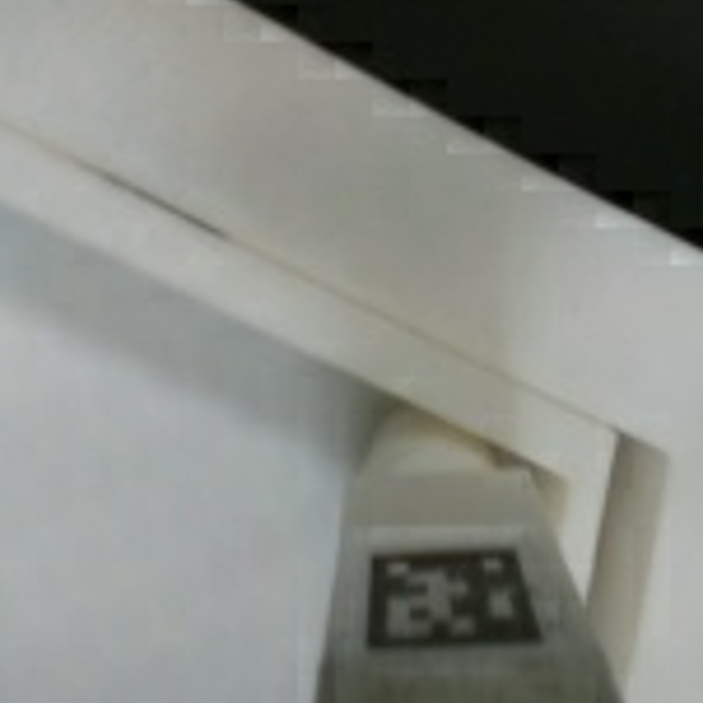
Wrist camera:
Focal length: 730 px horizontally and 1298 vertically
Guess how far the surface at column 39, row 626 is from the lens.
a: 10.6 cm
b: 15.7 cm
b
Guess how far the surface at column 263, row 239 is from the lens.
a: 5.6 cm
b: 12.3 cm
b
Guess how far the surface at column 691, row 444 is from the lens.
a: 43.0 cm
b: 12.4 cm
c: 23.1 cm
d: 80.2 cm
b
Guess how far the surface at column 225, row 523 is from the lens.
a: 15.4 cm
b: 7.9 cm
a
